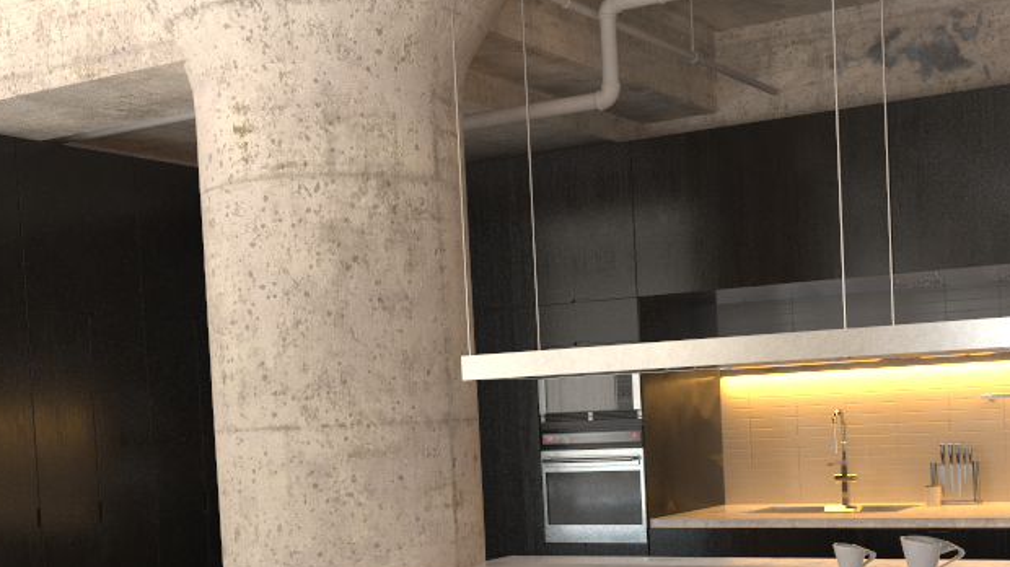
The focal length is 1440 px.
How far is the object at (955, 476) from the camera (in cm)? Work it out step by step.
Edge pixels: (957, 442), (957, 501)
Actual size: about 32.9 cm
Size in pixels = 501 - 442 = 59 px
Depth = focal length * actual size / size in pixels = 1440 * 32.9 / 59 = 803.0 cm
